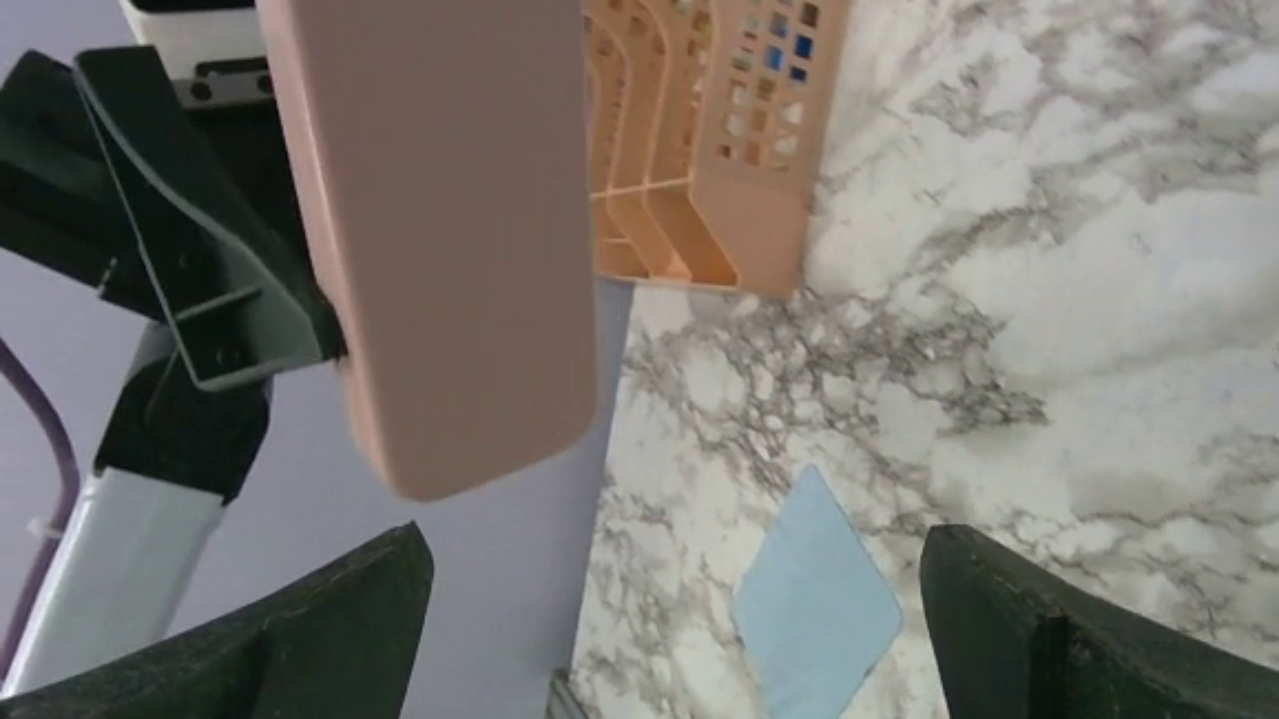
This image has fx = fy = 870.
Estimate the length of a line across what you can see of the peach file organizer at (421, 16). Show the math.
Physical span ≈ 7.0 cm
Opposite edges: (300, 200), (587, 182)
Span in the image = √((587 - 300)² + (200 - 182)²) = 288 px
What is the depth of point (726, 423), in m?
0.66
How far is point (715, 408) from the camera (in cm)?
68.2
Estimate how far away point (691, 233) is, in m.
0.64
